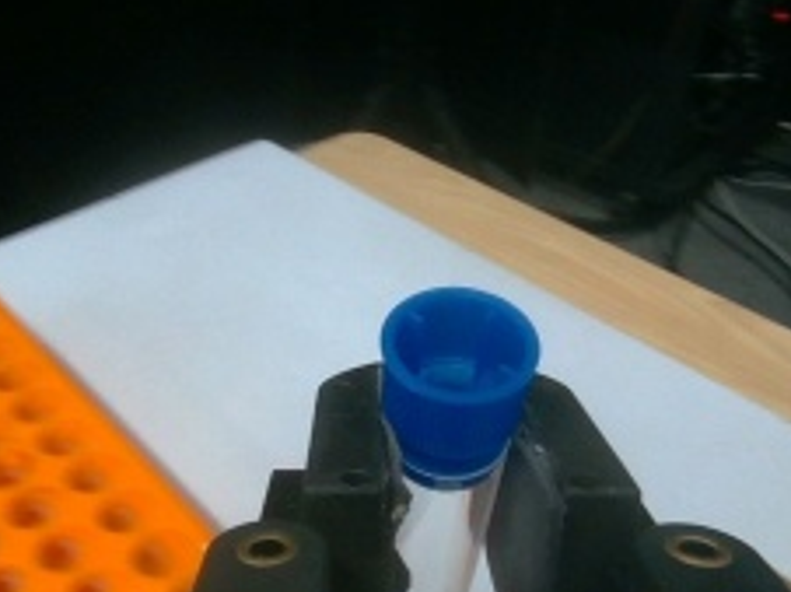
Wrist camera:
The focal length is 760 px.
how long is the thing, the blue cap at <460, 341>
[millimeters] About 19 millimeters.
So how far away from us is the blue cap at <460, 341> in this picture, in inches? About 2.9 inches.
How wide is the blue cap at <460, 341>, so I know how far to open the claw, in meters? About 0.013 meters.
